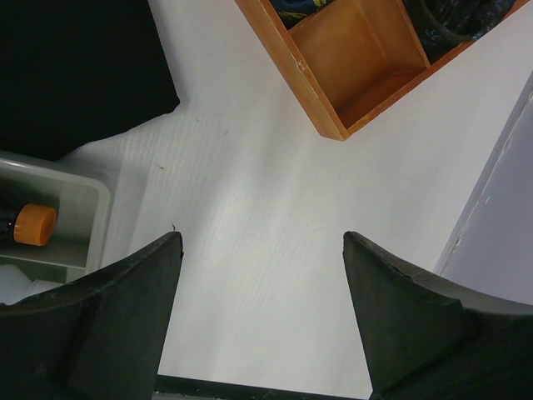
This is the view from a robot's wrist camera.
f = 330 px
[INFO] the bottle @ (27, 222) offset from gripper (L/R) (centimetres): left 16.3
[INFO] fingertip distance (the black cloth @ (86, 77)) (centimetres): 17.2
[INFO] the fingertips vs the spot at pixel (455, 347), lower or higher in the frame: higher
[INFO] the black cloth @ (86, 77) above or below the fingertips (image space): above
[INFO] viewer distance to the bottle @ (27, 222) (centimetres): 22.1
